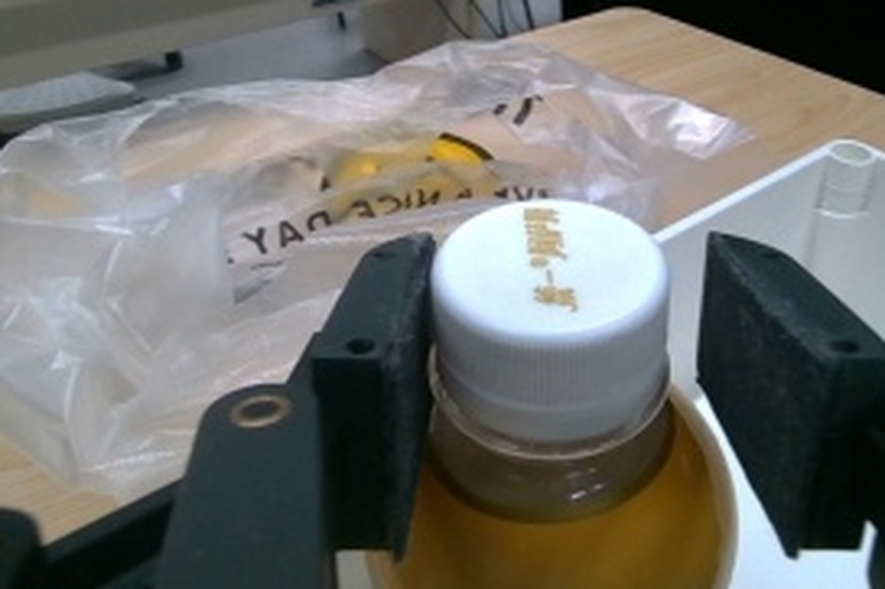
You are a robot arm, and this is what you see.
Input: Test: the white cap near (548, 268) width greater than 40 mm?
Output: no
